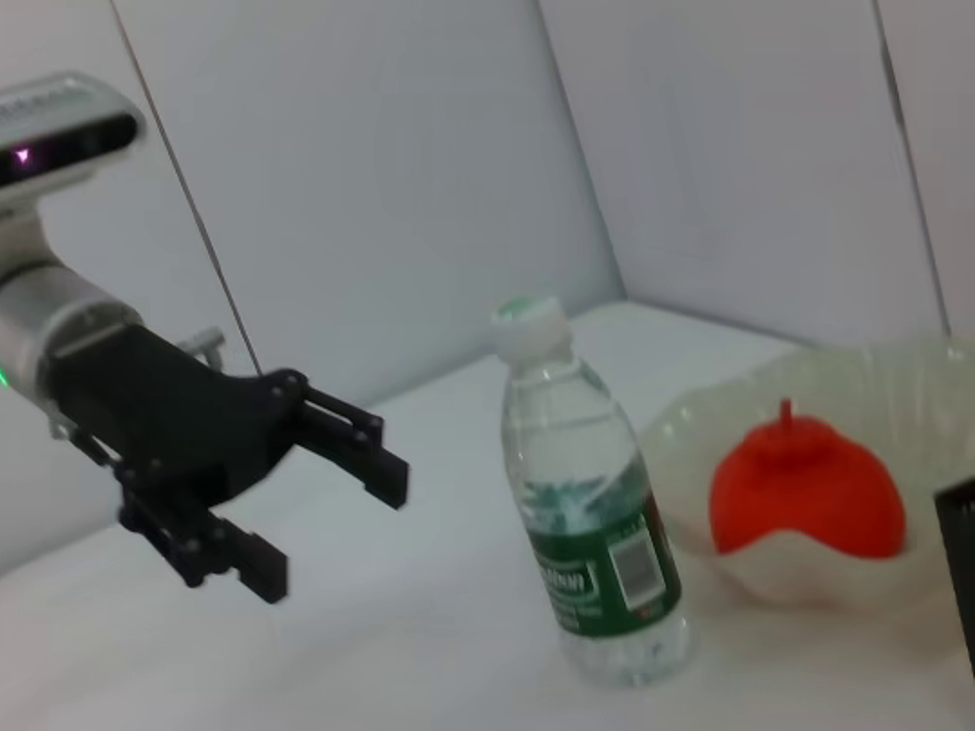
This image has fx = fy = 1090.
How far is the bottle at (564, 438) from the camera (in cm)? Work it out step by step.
Physical size ~ 17.9 cm
Edge pixels: (519, 300), (646, 683)
Size in the image = sqrt((646 - 519)**2 + (683 - 300)**2) = 404 px
Distance = focal length * physical size / size in the image = 1090 * 17.9 / 404 = 48.3 cm
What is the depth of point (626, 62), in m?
0.857
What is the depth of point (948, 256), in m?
0.624
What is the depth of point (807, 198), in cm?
71.8
